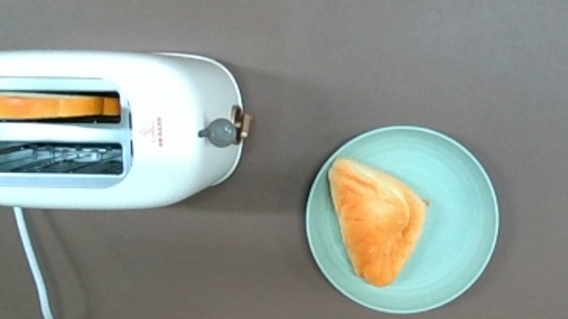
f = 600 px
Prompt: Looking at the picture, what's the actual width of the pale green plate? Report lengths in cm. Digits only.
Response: 20.4

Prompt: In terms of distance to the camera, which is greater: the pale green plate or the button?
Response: pale green plate

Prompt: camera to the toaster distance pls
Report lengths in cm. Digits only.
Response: 49.4

